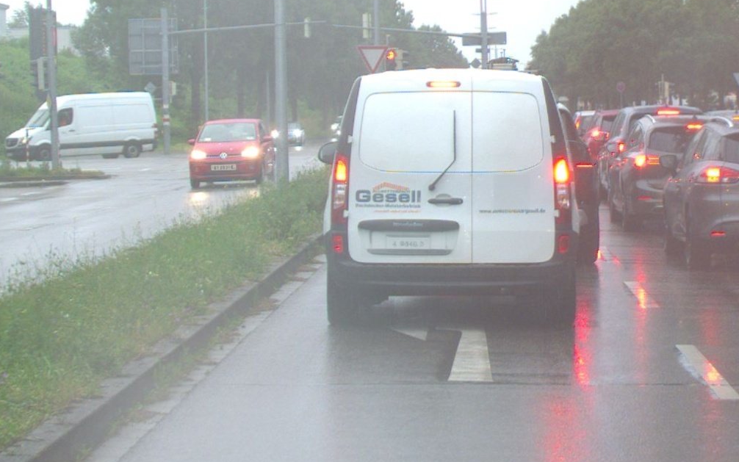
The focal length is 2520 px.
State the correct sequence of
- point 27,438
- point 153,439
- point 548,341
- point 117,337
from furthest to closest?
point 548,341
point 117,337
point 153,439
point 27,438

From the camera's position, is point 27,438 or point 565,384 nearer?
point 27,438

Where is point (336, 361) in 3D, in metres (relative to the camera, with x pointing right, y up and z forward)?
(-0.19, -0.77, 15.09)

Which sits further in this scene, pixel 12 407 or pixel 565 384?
pixel 565 384

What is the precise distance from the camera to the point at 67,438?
10599 mm

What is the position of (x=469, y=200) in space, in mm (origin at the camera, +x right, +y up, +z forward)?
(674, 208, 17040)

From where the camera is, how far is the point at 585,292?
1718 cm

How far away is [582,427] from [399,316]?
4.80 ft

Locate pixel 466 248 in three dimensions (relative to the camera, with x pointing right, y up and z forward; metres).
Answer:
(0.65, -0.12, 16.98)

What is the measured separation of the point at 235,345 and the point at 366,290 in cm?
139

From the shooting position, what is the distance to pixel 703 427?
12.1 metres

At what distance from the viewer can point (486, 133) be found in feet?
55.7

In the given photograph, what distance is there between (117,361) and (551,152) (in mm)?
4985

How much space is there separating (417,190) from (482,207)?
451 millimetres

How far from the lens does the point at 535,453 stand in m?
17.0

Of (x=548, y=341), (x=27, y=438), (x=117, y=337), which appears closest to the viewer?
(x=27, y=438)

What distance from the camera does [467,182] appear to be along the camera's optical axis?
17.0 metres

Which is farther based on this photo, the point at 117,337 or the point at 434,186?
the point at 434,186

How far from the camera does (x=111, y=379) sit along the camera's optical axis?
12.6 metres

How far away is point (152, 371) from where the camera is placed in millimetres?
13296

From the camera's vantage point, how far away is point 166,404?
1295 centimetres

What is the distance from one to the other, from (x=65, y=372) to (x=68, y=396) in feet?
3.15

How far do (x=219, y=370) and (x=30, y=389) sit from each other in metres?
3.15
